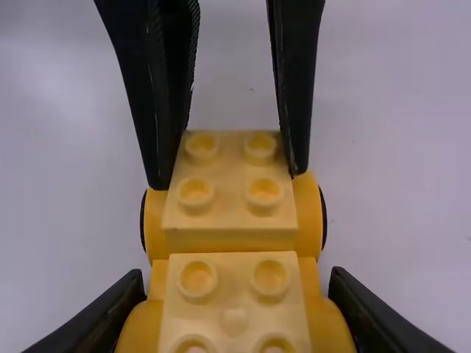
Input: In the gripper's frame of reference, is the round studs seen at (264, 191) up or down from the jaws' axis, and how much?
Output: Nudge it 3.6 centimetres up.
